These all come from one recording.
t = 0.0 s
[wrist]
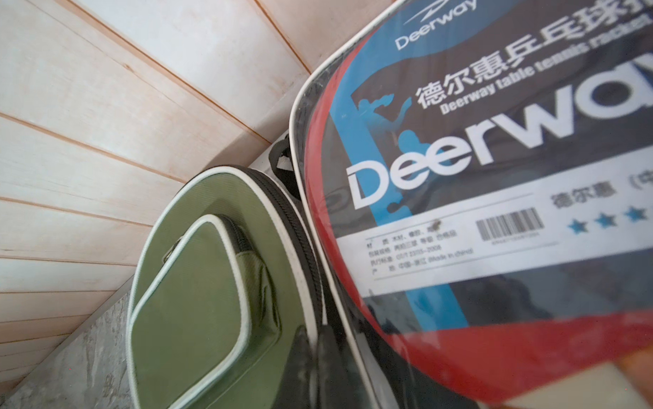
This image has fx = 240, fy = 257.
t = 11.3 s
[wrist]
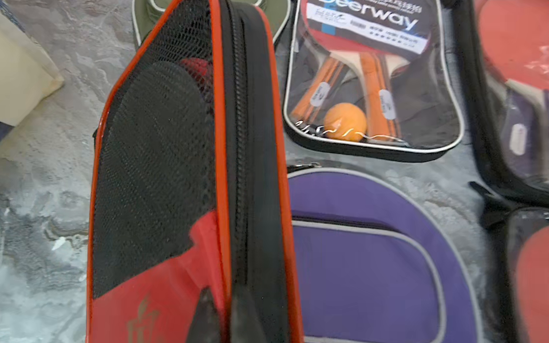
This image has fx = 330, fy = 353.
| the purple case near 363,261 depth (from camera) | 30 centimetres |
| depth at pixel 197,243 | 10 centimetres |
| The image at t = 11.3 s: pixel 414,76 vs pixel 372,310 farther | pixel 414,76 |
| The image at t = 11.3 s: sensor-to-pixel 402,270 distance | 30 centimetres |
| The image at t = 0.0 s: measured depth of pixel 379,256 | 9 centimetres |
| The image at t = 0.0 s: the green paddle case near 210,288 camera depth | 13 centimetres |
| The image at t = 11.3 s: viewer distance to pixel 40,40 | 37 centimetres |
